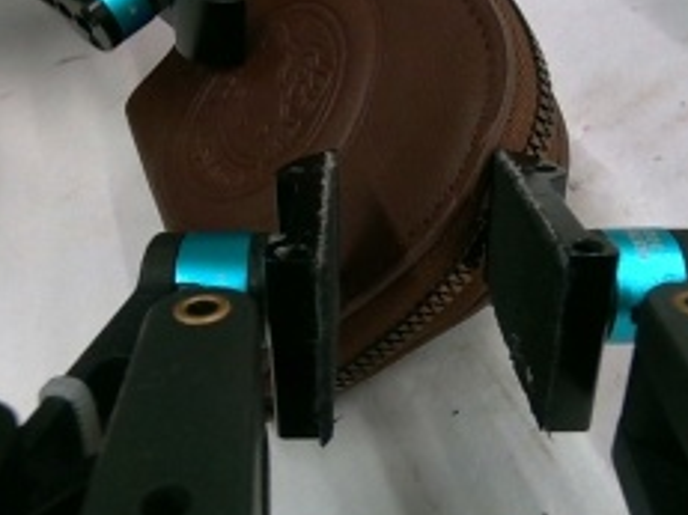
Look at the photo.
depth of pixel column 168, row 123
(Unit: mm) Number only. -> 158
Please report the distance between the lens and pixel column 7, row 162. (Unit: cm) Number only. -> 21.1
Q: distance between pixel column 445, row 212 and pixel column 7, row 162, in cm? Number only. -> 17.0
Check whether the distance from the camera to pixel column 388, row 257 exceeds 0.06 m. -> yes
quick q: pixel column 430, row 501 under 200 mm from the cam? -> yes
